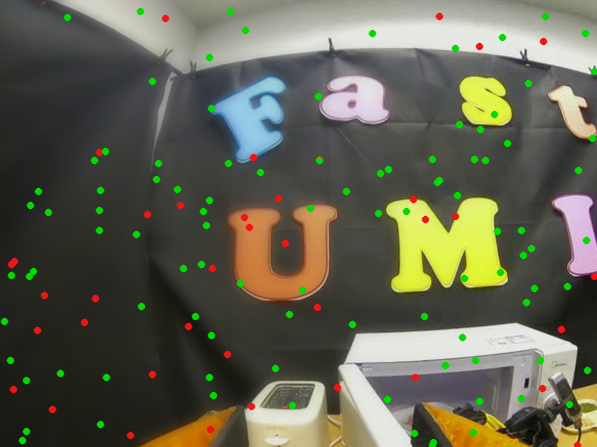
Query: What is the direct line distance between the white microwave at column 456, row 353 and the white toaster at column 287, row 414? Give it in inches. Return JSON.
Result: {"value_in": 11}
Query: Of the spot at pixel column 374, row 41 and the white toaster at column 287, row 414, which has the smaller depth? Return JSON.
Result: {"value": "white toaster at column 287, row 414"}
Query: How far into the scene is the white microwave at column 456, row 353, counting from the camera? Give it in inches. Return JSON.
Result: {"value_in": 16}
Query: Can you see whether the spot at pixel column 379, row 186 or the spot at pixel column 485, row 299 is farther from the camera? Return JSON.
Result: {"value": "spot at pixel column 379, row 186"}
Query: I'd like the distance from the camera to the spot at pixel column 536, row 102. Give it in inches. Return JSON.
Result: {"value_in": 34}
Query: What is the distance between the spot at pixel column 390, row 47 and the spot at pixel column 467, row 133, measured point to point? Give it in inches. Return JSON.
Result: {"value_in": 20}
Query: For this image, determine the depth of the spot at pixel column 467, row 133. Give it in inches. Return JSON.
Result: {"value_in": 35}
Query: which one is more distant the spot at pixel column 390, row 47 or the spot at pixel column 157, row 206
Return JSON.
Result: {"value": "spot at pixel column 390, row 47"}
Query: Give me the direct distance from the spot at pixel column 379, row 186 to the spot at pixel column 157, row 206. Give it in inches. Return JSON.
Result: {"value_in": 25}
